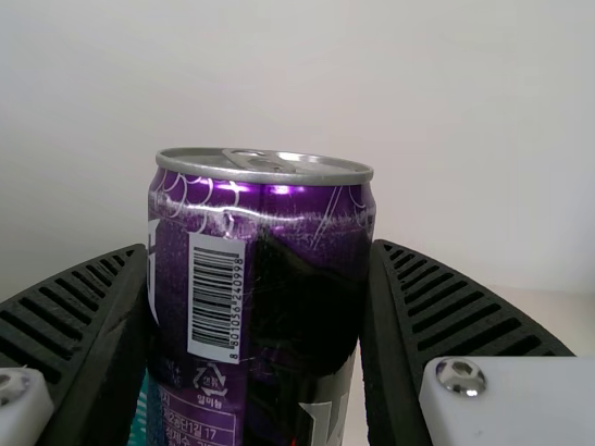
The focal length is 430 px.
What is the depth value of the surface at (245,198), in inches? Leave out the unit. 3.3
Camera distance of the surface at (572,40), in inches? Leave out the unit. 12.3
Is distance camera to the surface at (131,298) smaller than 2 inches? nope
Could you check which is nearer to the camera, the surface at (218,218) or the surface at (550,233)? surface at (218,218)
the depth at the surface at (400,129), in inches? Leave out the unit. 14.5
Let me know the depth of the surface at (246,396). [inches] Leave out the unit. 3.7
